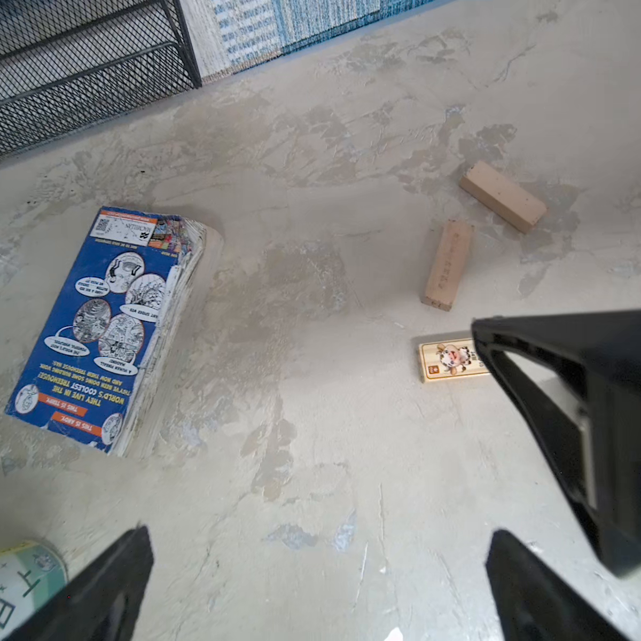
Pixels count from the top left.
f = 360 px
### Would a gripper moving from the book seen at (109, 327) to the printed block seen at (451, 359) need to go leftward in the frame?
no

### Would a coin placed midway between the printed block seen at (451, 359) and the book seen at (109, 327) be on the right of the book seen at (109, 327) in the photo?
yes

